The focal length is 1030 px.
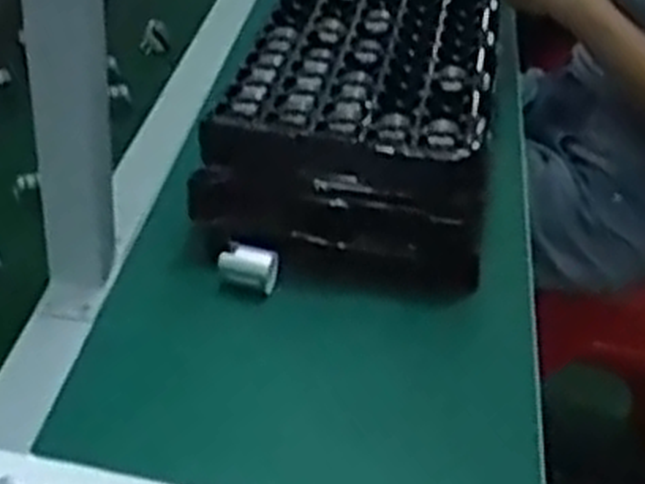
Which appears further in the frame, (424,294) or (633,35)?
(633,35)

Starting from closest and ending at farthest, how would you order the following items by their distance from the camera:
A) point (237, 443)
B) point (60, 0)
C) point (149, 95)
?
point (60, 0) < point (237, 443) < point (149, 95)

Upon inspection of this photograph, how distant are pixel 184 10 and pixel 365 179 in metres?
0.504

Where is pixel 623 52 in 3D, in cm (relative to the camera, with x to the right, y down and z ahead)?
(32.1, -20.1, 109.9)

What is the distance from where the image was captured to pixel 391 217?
748 millimetres

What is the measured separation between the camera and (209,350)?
746 millimetres

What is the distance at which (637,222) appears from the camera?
117.8 cm

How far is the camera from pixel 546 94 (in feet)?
4.195

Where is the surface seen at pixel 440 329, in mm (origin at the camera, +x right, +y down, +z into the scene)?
(82, 61, 717)

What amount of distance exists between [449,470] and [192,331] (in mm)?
208

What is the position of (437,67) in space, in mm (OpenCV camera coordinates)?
(100, -153, 900)

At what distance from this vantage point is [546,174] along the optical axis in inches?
47.83

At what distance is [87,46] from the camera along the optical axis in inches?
24.89

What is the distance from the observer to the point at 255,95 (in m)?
0.818

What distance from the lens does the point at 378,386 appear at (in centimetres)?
72.3

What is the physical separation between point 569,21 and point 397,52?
0.294 m

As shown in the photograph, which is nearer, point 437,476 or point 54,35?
point 54,35

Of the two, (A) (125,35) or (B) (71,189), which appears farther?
(A) (125,35)

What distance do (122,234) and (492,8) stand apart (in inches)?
18.23

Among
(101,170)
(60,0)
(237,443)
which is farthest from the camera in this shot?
(237,443)

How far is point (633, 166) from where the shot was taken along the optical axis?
4.019 feet

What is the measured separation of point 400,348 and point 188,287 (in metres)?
0.159

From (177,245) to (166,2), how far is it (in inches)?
20.60
